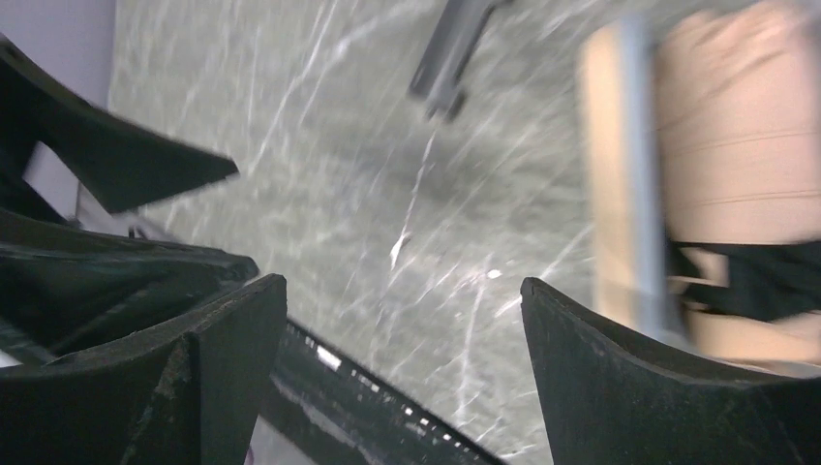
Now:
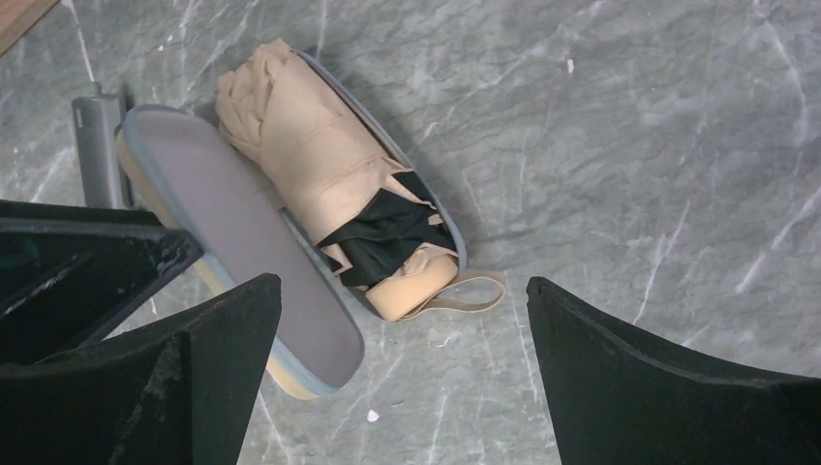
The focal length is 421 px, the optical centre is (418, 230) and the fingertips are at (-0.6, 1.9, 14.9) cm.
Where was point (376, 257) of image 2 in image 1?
[758, 293]
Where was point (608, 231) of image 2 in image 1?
out of view
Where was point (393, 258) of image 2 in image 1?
[781, 304]
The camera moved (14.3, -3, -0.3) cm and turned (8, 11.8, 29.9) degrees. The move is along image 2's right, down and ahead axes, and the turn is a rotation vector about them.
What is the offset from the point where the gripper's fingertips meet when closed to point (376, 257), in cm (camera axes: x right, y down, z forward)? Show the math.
Match in image 1: (758, 293)
Lens distortion: small
Without the rotation = (758, 293) rotated by (-8, -11.8, -29.9) degrees = (639, 203)
Parallax in x = 639 − 376 = 263 px
Pixels from centre = 639 − 418 = 221 px
Depth = (focal length × move right − pixels from centre × move ahead) ÷ parallax = (421 × 14.3 − 221 × (-0.3)) ÷ 263 = (6020.3 − (-66.3)) ÷ 263 = 6086.6 ÷ 263 = 23.1 cm
Right of the camera = (x − centre x) × depth ÷ focal length = (376 − 418) × 23.1 ÷ 421 = -2.3 cm
Down from the camera = (y − centre y) × depth ÷ focal length = (257 − 230) × 23.1 ÷ 421 = 1.5 cm
From the fingertips = (right, down, depth) − fingertips = (-2.3, 1.5, 23.1) − (-0.6, 1.9, 14.9) = (-1.7, -0.4, 8.2) cm
If I closed now, would that point be between the fingertips? no
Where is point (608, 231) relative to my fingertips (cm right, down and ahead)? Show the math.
Match in image 1: out of view, so can't triangulate
Estimated depth ≈ 24.4 cm
Right of the camera = (x − centre x) × depth ÷ focal length = (608 − 418) × 24.4 ÷ 421 = 11.0 cm
Down from the camera = (y − centre y) × depth ÷ focal length = (231 − 230) × 24.4 ÷ 421 = 0.1 cm
From the fingertips = (right, down, depth) − fingertips = (11.0, 0.1, 24.4) − (-0.6, 1.9, 14.9) = (11.6, -1.8, 9.5) cm
If I closed now, would that point be between the fingertips? no
